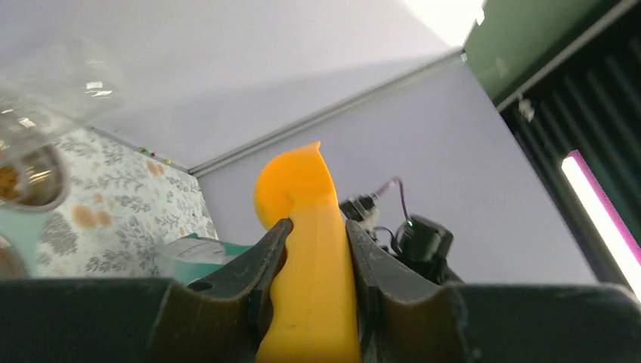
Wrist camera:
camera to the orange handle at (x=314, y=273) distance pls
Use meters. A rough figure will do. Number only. 0.10
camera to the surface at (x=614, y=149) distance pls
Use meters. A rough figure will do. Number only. 2.03
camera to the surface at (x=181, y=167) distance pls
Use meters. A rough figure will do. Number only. 0.97
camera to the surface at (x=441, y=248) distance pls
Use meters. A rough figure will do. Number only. 0.49
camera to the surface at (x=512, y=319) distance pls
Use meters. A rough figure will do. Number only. 0.03
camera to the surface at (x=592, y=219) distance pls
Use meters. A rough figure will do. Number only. 2.26
